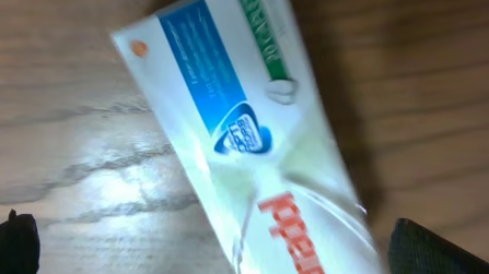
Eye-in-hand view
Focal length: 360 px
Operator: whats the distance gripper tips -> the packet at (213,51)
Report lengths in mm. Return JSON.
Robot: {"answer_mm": 53}
